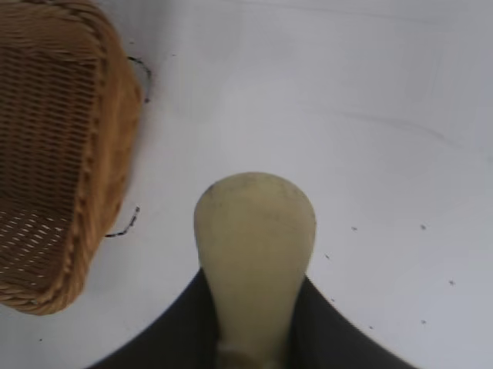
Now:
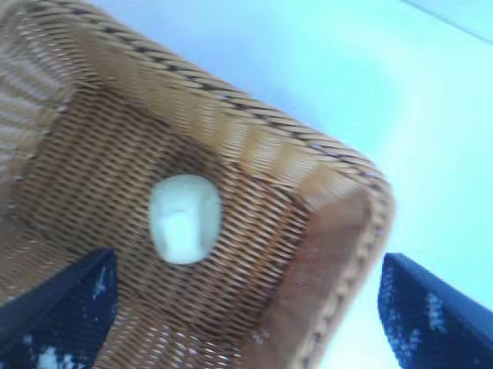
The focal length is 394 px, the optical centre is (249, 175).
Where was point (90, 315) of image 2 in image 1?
on the gripper
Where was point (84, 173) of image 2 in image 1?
out of view
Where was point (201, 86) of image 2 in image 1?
out of view
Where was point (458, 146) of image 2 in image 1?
out of view
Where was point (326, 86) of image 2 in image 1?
out of view
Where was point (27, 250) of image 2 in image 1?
out of view
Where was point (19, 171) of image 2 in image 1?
out of view
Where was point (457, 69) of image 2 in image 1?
out of view
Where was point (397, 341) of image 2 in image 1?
on the gripper
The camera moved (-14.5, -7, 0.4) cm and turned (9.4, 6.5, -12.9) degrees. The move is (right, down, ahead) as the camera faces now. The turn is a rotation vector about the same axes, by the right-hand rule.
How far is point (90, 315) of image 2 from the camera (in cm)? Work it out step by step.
In image 1: it moves with the camera, so can't triangulate
Depth by eye ≈ 10.2 cm
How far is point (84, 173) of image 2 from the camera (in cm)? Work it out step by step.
In image 1: out of view, so can't triangulate
Depth by eye ≈ 31.9 cm
